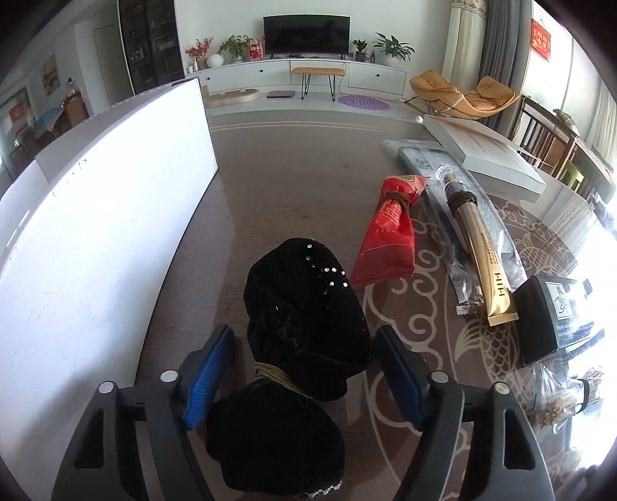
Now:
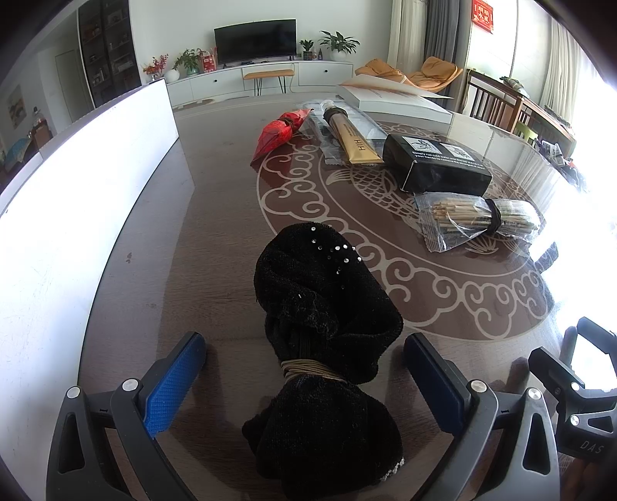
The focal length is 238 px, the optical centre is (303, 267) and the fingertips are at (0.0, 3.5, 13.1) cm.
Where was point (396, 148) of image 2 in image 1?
[537, 303]
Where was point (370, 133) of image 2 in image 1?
[499, 242]
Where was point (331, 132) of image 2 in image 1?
[458, 234]
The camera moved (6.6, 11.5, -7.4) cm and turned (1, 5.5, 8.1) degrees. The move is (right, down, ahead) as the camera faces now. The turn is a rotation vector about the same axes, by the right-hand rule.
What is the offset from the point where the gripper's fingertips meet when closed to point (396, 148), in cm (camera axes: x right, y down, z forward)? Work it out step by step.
In image 1: (537, 303)
Lens distortion: too large to triangulate
Estimated depth ≈ 18.4 cm
Right of the camera ≈ 8.5 cm
Down from the camera ≈ -10.8 cm
From the fingertips = (right, down, depth) - fingertips = (8.5, -10.8, 18.4) - (0.0, 3.5, 13.1) = (8.5, -14.3, 5.3) cm
Between the fingers? no
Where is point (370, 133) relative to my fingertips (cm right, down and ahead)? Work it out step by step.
In image 1: (499, 242)
Lens distortion: too large to triangulate
Estimated depth ≈ 24.3 cm
Right of the camera ≈ 8.0 cm
Down from the camera ≈ -15.9 cm
From the fingertips = (right, down, depth) - fingertips = (8.0, -15.9, 24.3) - (0.0, 3.5, 13.1) = (8.0, -19.4, 11.2) cm
Between the fingers? no
